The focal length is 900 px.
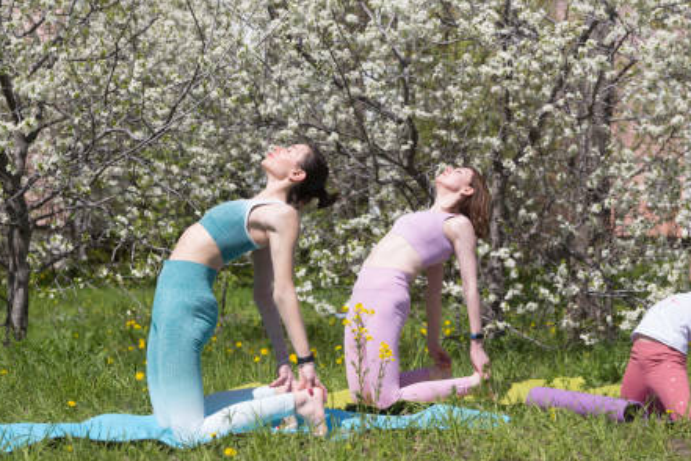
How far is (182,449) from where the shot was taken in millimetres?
3829

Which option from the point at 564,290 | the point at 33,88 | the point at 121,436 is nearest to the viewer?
the point at 121,436

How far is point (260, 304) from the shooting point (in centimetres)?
444

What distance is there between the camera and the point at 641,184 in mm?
6880

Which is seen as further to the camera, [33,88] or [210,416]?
[33,88]

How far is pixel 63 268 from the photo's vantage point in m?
7.11

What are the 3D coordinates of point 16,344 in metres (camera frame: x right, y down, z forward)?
(-2.28, 0.79, 6.30)

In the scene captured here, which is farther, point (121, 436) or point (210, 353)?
point (210, 353)

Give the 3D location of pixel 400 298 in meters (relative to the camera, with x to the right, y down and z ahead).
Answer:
(0.29, 0.36, 4.81)

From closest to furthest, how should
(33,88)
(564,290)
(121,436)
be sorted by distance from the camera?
1. (121,436)
2. (33,88)
3. (564,290)

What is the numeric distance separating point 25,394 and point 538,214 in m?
4.14

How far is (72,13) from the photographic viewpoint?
635cm

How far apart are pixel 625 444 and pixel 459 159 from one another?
3306 millimetres

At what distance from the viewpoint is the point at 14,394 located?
5002 mm

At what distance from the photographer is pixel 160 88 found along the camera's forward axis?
615 centimetres

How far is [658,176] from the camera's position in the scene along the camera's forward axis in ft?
21.9

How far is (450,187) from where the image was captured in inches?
199

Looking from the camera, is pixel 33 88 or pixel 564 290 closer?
pixel 33 88

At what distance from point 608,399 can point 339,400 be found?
4.60 ft

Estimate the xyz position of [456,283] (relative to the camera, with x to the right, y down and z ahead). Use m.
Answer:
(0.87, 0.41, 7.03)

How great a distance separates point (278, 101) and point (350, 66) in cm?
61

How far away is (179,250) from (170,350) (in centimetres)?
45

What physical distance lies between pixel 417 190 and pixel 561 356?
168 cm
